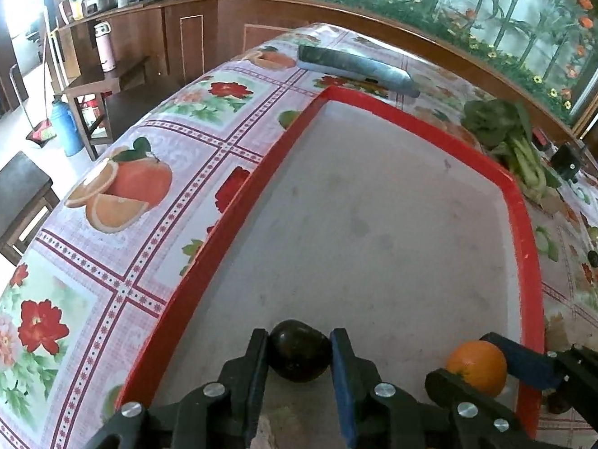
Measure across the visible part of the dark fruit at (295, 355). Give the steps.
True span ≈ 2.5 cm
Endpoints: (284, 378), (311, 326)
Span in pixels = √((311 − 284)² + (378 − 326)²) = 59 px
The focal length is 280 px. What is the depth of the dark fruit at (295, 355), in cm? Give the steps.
Distance = focal length × true span ÷ span in pixels = 280 × 2.5 ÷ 59 = 11.9 cm
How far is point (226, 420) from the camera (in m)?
0.070
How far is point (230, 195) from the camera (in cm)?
16.5
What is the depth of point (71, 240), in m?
0.126
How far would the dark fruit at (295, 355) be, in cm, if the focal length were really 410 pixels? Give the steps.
Distance = focal length × true span ÷ span in pixels = 410 × 2.5 ÷ 59 = 17.4 cm
